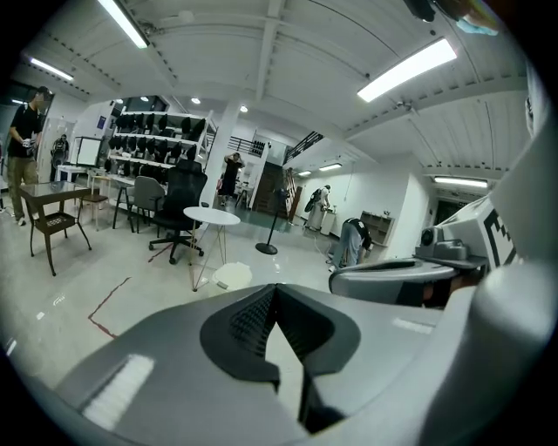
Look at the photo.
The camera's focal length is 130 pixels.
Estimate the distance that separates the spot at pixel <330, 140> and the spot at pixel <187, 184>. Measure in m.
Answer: 3.63
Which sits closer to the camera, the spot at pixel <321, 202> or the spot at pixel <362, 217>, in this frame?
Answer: spot at pixel <362, 217>
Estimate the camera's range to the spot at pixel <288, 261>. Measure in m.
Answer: 2.12
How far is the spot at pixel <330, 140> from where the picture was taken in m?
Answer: 3.20
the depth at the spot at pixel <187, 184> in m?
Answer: 1.48
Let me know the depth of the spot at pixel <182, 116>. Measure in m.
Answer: 1.41
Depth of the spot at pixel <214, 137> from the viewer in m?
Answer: 2.02
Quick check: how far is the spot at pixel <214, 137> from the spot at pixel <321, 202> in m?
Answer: 3.41
